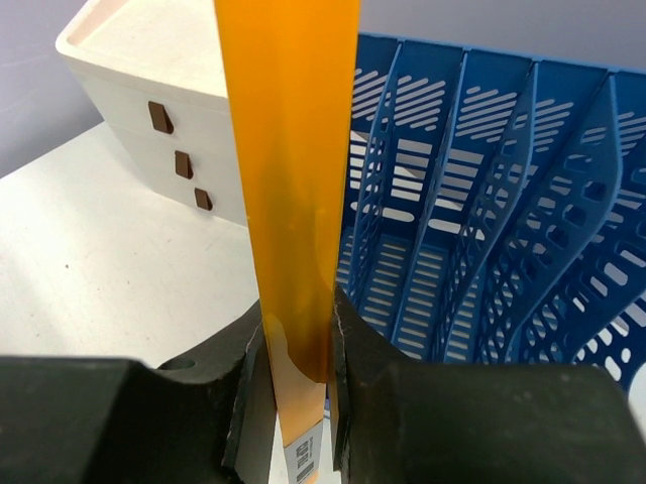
Query: Estimate the true distance between the point at column 197, row 313 and the point at column 402, row 424.
a) 15.7cm
b) 29.2cm
c) 54.0cm
d) 8.5cm
Result: c
Query: does the point at column 314, row 96 sit closer to the lens than the point at column 402, row 424 does
a) Yes
b) No
Result: b
Query: depth of the point at column 197, row 313 relative to the point at column 543, row 32, how much more
a) 36.2cm
b) 18.2cm
Result: b
Query: Please estimate how far the point at column 314, row 96 lies from the point at column 543, row 32.
a) 27.5cm
b) 19.1cm
c) 39.4cm
Result: c
Query: what depth is the point at column 548, row 451 at
a) 1.5cm
b) 0.8cm
c) 2.9cm
d) 0.4cm
Result: c
Query: Report the depth value at the point at column 614, row 231.
a) 65.1cm
b) 32.9cm
Result: b
Query: Depth estimate for the point at column 324, row 165, please.
a) 7.1cm
b) 4.2cm
Result: a
Query: Let me check the distance from the point at column 614, row 231 to the point at column 324, row 165.
a) 84.3cm
b) 129.8cm
c) 54.7cm
d) 35.5cm
Result: d
